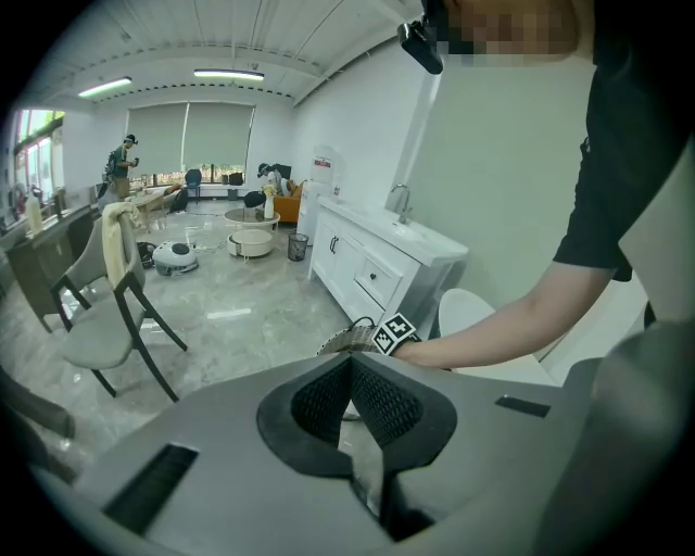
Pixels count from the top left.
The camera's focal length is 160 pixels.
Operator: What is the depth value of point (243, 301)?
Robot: Somewhere near 122.6cm.
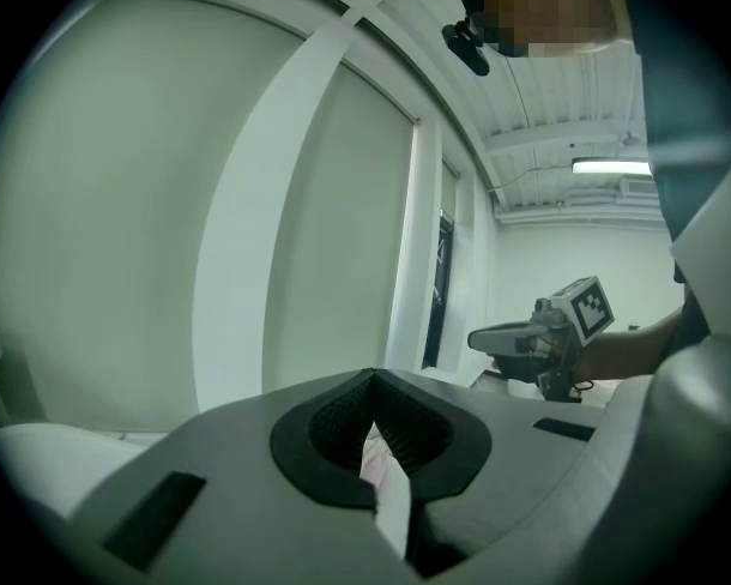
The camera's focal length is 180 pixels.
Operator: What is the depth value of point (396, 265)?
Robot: Somewhere near 118.2cm.
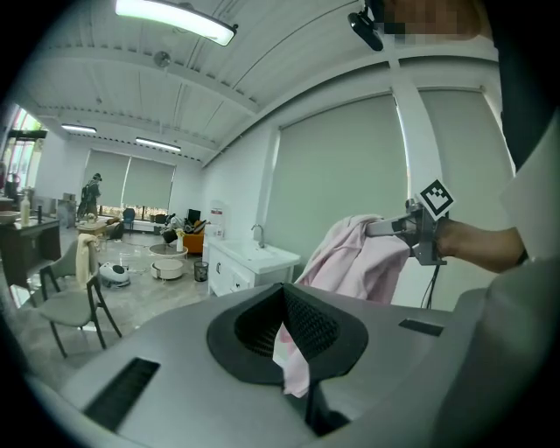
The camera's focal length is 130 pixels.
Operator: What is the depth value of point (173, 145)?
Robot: Somewhere near 271.9cm.
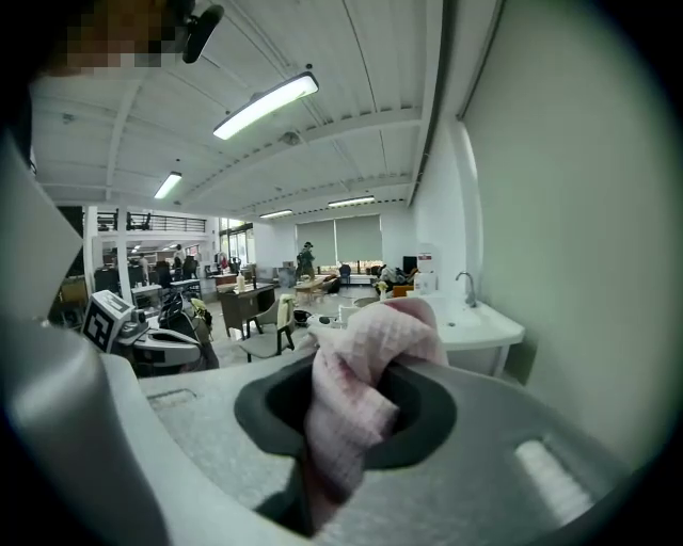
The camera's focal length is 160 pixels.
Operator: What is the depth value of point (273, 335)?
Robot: Somewhere near 156.9cm.
